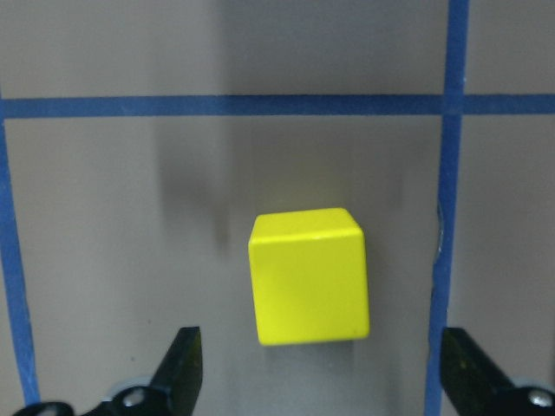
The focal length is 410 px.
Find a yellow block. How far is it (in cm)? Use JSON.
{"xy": [307, 255], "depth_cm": 17.2}
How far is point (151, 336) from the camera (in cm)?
23.8
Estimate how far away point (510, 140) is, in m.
0.212
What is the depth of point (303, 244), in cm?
17.1
